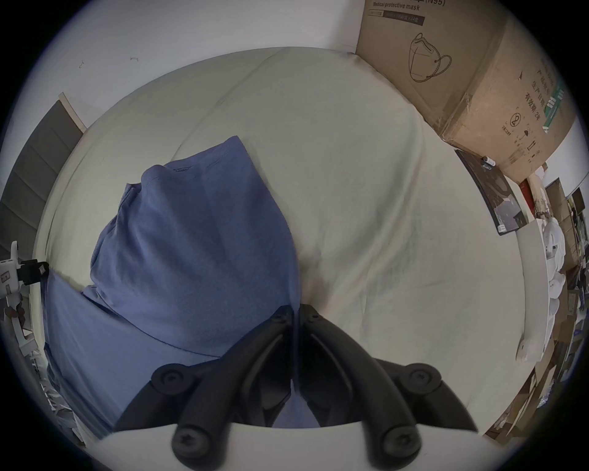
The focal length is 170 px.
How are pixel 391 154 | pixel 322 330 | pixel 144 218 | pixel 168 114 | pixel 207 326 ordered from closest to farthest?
pixel 322 330 < pixel 207 326 < pixel 144 218 < pixel 391 154 < pixel 168 114

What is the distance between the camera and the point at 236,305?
0.109 metres

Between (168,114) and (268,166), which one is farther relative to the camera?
(168,114)

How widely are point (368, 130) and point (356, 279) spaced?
18.0 cm

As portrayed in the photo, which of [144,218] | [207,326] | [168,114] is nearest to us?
[207,326]

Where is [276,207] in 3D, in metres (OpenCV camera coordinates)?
(-0.014, -0.023, 0.137)

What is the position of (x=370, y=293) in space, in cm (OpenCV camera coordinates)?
(5.5, 4.2, 11.5)

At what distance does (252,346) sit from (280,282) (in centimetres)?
5.7

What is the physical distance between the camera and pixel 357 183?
0.483 ft

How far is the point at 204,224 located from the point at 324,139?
0.146 m

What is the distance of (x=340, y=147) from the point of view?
16.3 centimetres

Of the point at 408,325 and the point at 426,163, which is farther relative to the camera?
the point at 426,163

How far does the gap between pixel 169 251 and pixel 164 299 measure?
0.038 m

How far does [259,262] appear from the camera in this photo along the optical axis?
0.397ft

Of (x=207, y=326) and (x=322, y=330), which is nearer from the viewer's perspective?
(x=322, y=330)

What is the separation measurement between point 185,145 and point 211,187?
0.297 feet

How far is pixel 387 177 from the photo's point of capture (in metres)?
0.152

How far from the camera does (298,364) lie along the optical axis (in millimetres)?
81

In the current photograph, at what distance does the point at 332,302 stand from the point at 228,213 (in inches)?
4.07

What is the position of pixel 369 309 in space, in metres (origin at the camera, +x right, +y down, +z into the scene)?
(0.054, 0.053, 0.111)

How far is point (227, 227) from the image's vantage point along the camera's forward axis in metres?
0.129

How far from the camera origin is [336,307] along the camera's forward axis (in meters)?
0.112

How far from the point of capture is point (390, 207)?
0.140 metres
